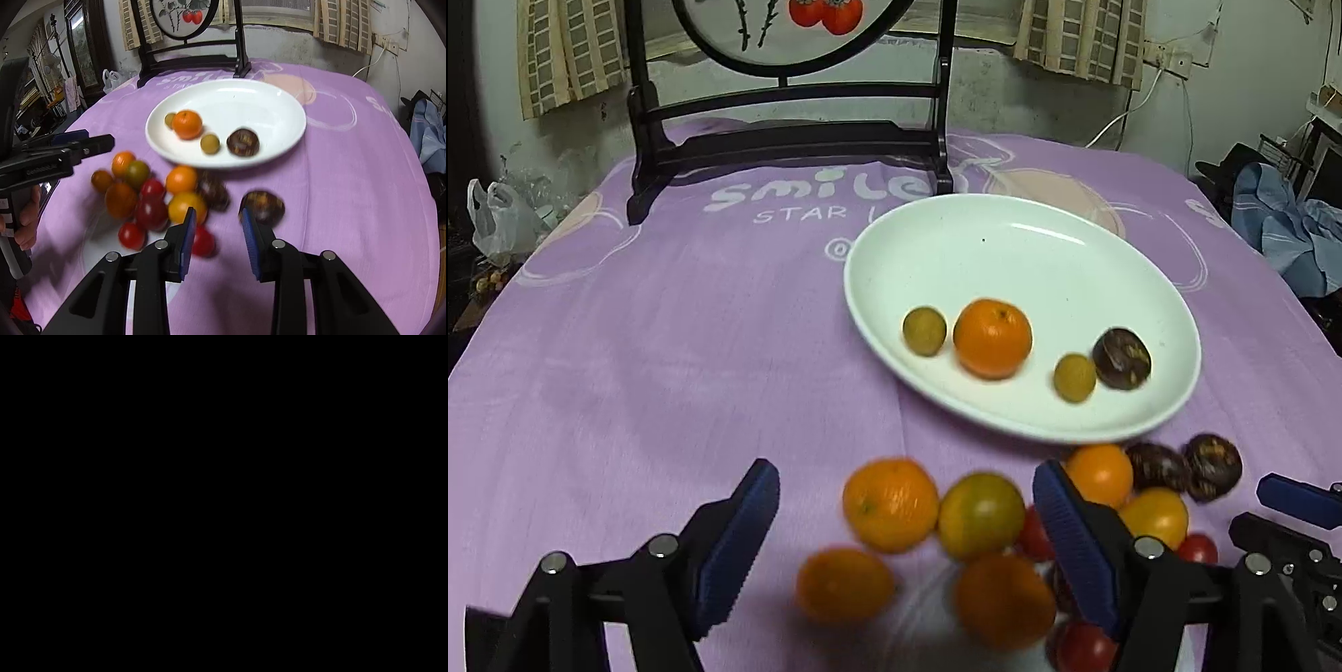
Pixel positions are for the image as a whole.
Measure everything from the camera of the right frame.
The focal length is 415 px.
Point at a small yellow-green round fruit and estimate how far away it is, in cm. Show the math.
Pixel: (924, 329)
Edge pixels: (924, 306), (924, 357)
Span in the image = 357 - 306 = 51 px
True span ~ 2.9 cm
Distance from the camera = focal length * true span / span in the image = 415 * 2.9 / 51 = 23.6 cm
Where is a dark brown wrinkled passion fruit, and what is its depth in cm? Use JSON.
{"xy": [1121, 357], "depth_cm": 23.1}
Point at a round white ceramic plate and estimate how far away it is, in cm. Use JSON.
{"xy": [1161, 303], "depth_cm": 28.4}
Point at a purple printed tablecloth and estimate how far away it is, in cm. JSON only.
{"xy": [634, 365], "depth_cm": 23.3}
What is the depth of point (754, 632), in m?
0.143
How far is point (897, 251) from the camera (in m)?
0.310
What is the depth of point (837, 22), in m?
0.299
